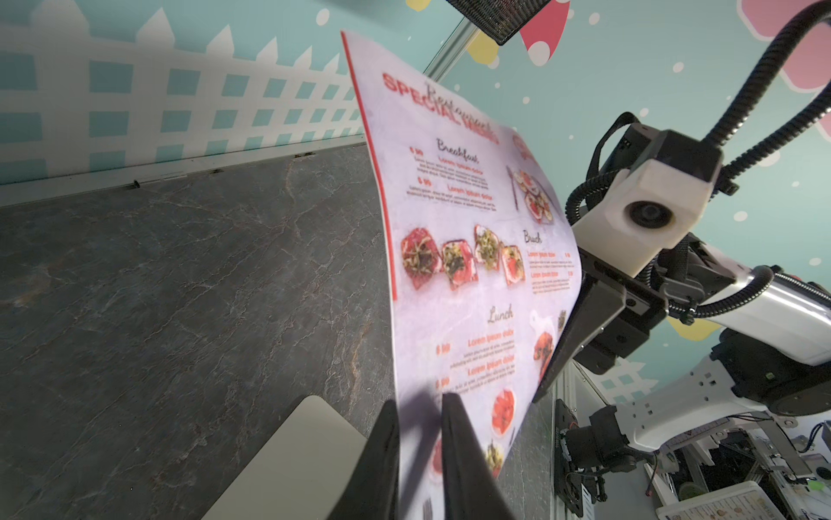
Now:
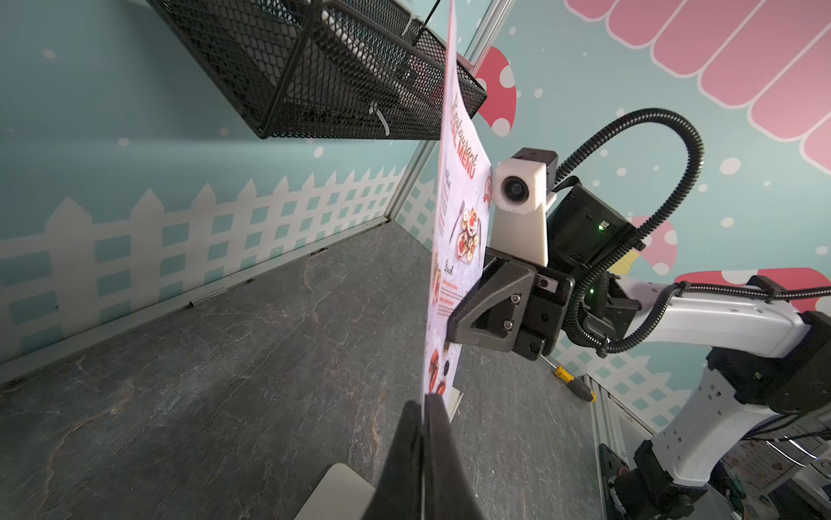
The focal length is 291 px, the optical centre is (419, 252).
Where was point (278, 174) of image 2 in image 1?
[265, 33]
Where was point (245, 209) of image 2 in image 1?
[217, 71]
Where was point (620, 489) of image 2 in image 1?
[570, 440]
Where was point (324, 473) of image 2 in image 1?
[297, 404]
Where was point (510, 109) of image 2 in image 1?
[557, 31]
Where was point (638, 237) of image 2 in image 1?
moved
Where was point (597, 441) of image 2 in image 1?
[555, 396]
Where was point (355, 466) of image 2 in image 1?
[331, 399]
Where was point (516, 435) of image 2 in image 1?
hidden
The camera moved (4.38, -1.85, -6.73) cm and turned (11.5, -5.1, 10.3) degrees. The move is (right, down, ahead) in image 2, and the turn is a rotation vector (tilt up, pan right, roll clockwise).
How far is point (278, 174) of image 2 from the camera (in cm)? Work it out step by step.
Match in image 1: (265, 33)
Lens distortion: small, but non-square pixels can throw off triangulation
Estimated depth ≈ 46.2 cm
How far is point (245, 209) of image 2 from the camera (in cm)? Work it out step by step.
Match in image 1: (217, 71)
Lens distortion: small, but non-square pixels can throw off triangulation
Estimated depth ≈ 44.8 cm
